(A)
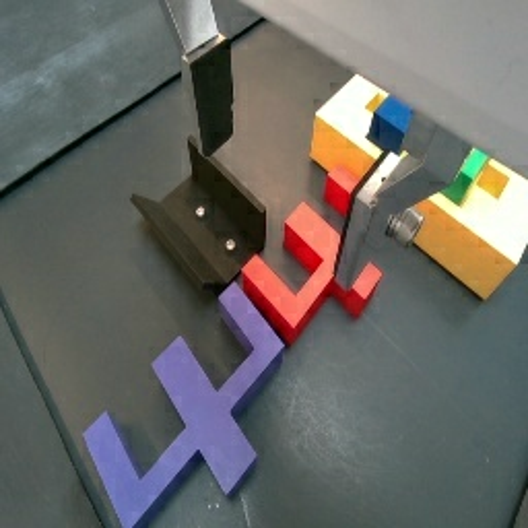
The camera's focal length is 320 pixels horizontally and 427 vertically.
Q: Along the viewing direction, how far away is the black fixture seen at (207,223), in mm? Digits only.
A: 364
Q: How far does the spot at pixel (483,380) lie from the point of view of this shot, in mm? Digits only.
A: 296
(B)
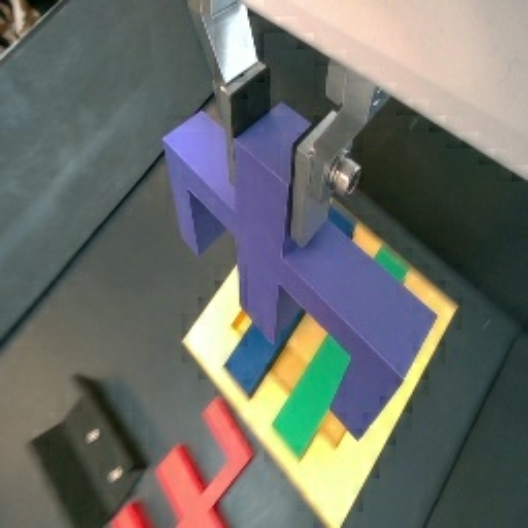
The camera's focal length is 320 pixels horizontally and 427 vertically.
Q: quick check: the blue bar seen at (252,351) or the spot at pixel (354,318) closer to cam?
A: spot at pixel (354,318)
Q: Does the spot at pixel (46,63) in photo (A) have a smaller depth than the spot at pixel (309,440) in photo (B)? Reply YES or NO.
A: NO
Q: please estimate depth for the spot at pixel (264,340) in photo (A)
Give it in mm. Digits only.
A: 280
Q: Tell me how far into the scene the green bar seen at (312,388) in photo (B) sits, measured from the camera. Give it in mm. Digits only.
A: 336
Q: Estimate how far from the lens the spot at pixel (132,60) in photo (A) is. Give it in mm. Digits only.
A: 455
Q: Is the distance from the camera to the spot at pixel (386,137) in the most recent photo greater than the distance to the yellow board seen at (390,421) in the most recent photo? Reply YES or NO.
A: YES
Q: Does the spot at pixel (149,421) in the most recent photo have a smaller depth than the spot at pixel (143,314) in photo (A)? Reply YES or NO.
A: NO
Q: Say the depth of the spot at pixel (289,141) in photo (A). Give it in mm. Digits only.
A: 435
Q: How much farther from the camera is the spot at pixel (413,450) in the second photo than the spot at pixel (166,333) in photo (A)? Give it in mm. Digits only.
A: 65
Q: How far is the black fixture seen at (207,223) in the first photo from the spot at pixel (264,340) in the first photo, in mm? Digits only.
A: 135
